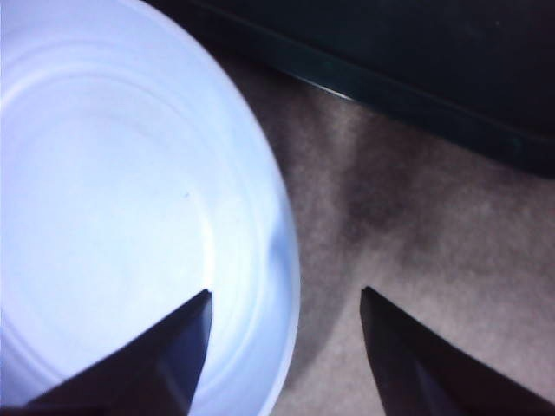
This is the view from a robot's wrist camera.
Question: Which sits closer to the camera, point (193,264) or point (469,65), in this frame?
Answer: point (469,65)

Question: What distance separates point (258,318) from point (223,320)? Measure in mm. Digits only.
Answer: 18

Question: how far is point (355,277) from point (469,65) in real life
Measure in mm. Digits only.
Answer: 78

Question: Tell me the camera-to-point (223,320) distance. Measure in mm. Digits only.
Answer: 159

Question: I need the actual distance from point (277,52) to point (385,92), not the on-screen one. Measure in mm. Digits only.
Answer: 38

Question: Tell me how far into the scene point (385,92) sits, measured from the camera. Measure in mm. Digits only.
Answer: 123

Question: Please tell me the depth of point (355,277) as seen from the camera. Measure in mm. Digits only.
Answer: 141

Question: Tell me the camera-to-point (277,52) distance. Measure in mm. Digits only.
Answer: 130

